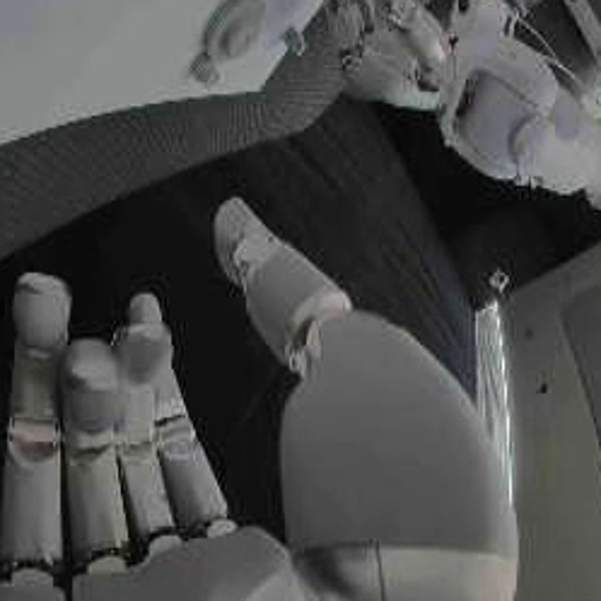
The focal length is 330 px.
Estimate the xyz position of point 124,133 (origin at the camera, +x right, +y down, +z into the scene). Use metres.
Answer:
(-0.155, -0.128, 0.255)

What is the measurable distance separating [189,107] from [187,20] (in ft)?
0.39

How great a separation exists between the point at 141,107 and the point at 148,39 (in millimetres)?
72

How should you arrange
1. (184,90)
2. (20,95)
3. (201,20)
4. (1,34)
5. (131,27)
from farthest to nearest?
(184,90) > (201,20) > (131,27) > (20,95) > (1,34)

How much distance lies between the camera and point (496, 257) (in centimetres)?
350.6

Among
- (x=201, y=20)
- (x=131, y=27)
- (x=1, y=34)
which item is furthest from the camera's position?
(x=201, y=20)

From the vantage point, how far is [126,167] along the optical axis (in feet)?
0.99

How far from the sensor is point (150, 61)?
20.8cm

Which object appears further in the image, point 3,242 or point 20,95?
point 3,242

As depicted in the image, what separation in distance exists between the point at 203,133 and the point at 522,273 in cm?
404.9

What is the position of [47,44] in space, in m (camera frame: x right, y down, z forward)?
(-0.129, -0.118, 0.120)

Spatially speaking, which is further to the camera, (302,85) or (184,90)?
(302,85)

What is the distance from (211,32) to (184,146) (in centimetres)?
17.3

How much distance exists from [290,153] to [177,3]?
4.605ft

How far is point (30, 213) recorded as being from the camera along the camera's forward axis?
20.9cm

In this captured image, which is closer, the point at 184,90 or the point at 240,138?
the point at 184,90

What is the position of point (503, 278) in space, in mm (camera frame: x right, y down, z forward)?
(2442, -253, 3564)

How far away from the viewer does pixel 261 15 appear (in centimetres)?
25.0

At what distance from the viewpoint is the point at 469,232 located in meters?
3.53

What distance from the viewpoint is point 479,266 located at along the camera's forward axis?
3.62 meters

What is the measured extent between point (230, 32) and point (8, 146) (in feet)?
0.60

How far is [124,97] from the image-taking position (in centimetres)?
21.5

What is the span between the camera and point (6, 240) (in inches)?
7.83
